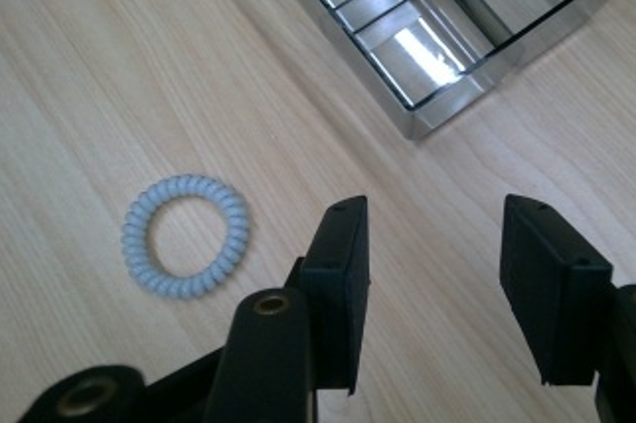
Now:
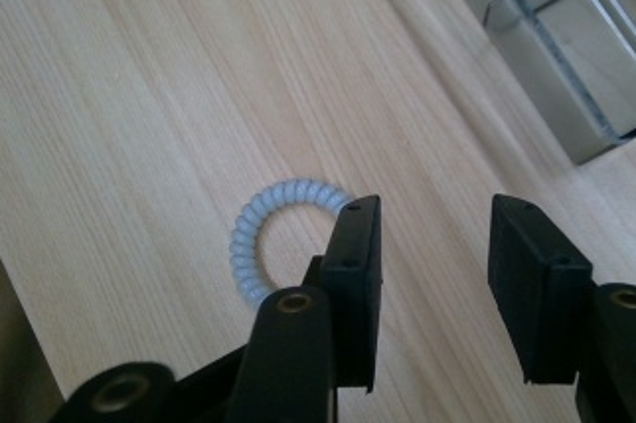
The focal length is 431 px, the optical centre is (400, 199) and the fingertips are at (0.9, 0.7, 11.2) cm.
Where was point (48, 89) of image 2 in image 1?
out of view
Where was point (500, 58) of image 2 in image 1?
[345, 63]
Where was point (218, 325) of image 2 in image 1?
[115, 311]
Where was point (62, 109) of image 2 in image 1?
out of view
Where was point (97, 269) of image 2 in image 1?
out of view
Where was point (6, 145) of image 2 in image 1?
out of view
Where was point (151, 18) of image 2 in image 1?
[39, 51]
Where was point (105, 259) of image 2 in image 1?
[4, 267]
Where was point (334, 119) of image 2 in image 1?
[211, 124]
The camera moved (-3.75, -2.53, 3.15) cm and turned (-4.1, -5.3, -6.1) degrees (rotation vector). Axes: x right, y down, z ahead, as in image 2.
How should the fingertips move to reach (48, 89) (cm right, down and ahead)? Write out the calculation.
Match in image 1: out of view, so can't triangulate
Estimated depth ≈ 17.4 cm
Right of the camera ≈ -14.4 cm
Down from the camera ≈ -4.5 cm
Offset = (right, down, depth) - fingertips = (-14.4, -4.5, 17.4) - (0.9, 0.7, 11.2) = (-15.3, -5.2, 6.2) cm
Would the fingertips close on that exact spot? no
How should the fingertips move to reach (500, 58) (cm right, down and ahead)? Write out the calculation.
Match in image 1: (345, 63)
Lens distortion: small
Without the rotation = (345, 63) rotated by (4.1, 5.3, 6.1) degrees = (401, 26)
Disparity in x = 401 - 500 = -99 px
Pixels from centre = 401 - 400 = 1 px
Depth = (focal length × move right - pixels from centre × move ahead) / disparity = (431 × (-3.75) - 1 × 3.15) / (-99) = (-1616.25 - 3.15) / (-99) = -1619.4 / (-99) = 16.4 cm
Right of the camera = (x - centre x) × depth / focal length = (500 - 400) × 16.4 / 431 = 3.8 cm
Down from the camera = (y - centre y) × depth / focal length = (58 - 199) × 16.4 / 431 = -5.4 cm
Offset = (right, down, depth) - fingertips = (3.8, -5.4, 16.4) - (0.9, 0.7, 11.2) = (2.9, -6.1, 5.2) cm
Would the fingertips close on that exact spot? no
